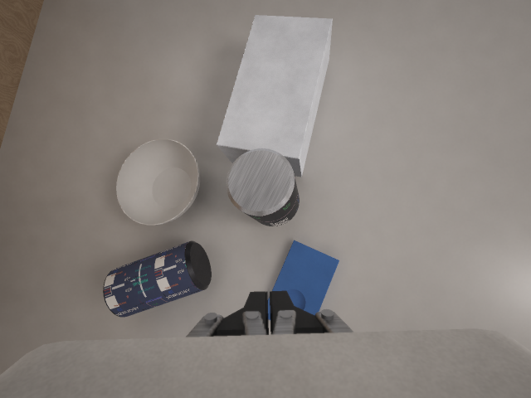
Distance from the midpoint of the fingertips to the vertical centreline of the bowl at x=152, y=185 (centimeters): 23
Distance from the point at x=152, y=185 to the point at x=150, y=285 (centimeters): 17
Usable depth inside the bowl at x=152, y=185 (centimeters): 4
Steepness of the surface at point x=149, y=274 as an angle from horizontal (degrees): 8
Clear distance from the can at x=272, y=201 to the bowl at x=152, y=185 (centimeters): 6
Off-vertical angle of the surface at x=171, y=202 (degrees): 90
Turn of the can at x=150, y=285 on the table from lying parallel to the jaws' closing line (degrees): 17
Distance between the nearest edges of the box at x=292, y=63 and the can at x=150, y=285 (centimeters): 13
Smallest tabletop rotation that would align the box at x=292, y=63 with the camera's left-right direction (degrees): 76
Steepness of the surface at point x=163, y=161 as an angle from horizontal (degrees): 42
